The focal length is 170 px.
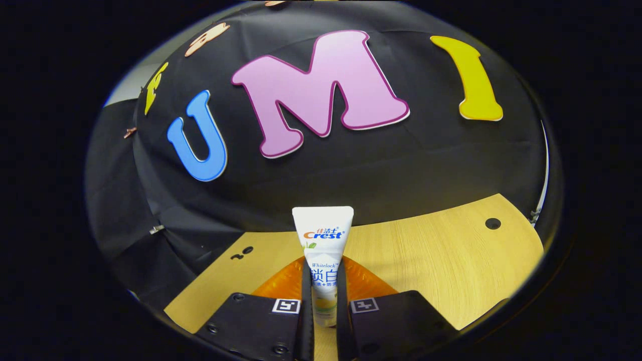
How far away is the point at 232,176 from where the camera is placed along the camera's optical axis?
18.42 inches

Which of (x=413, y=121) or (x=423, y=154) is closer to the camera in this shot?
(x=413, y=121)

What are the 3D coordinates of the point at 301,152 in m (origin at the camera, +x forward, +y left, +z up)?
(0.385, 0.051, 0.089)

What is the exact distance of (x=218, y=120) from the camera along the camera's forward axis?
0.36 meters

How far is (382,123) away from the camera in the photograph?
309mm

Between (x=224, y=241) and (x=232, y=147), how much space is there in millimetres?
642

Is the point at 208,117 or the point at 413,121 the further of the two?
the point at 208,117

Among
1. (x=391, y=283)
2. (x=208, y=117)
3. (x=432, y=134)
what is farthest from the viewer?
(x=208, y=117)

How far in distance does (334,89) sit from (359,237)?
1.519 feet

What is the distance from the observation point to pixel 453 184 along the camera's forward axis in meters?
0.34

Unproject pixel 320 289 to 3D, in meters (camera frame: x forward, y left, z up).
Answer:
(0.109, 0.001, -0.100)

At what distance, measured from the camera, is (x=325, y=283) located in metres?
0.11

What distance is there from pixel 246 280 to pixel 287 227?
0.28 metres

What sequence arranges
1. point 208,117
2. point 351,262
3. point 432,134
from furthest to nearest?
point 208,117 > point 432,134 > point 351,262

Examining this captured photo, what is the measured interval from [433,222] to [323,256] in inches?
16.81

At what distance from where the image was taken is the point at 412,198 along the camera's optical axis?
0.40 meters

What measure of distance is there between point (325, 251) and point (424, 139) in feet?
1.15

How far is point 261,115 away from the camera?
0.34m

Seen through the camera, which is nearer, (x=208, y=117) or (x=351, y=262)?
(x=351, y=262)

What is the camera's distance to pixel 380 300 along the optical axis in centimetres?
6.1

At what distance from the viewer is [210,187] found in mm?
521

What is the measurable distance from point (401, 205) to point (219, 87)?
66.4 centimetres

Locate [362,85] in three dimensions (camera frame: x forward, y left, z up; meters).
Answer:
(0.273, -0.086, 0.239)
